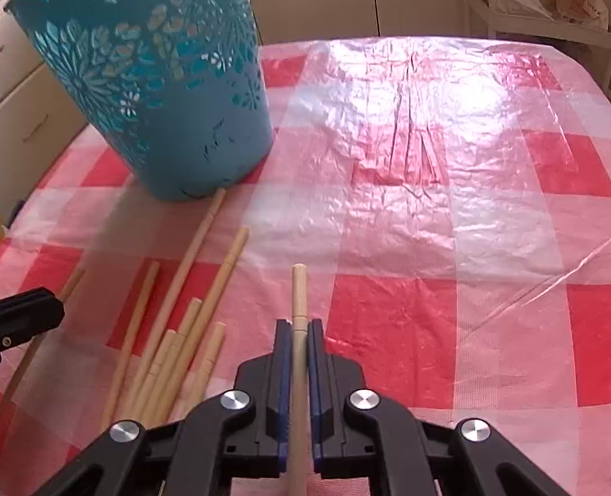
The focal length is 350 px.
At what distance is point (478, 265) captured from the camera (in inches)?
5.79

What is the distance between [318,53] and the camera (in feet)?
0.972

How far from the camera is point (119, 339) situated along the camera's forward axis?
0.527 ft

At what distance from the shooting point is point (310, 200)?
0.190 meters

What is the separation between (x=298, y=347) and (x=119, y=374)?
0.099 meters

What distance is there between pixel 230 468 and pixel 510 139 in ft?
0.727

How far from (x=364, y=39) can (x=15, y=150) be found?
1.212 metres

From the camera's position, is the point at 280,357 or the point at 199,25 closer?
the point at 280,357

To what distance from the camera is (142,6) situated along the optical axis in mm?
108

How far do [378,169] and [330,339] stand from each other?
10.2 centimetres

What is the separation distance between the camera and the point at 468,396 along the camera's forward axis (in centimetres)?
11.6

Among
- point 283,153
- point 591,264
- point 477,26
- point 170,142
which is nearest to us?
point 591,264

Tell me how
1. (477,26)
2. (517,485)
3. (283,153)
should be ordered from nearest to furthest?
(517,485) < (283,153) < (477,26)

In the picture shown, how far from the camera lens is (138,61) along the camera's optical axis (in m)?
0.127

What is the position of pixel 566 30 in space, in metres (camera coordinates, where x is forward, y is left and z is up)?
(0.489, -0.559, 0.460)

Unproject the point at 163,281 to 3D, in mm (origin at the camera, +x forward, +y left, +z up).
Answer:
(179, 76, -18)

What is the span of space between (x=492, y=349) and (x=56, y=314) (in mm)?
208

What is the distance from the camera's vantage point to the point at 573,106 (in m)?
0.193

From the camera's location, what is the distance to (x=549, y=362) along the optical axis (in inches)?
4.48

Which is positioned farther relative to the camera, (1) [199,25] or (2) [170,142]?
(2) [170,142]

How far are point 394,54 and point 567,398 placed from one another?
0.937 feet

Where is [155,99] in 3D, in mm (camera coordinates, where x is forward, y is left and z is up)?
(147, 71, 71)

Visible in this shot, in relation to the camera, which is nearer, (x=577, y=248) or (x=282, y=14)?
(x=577, y=248)
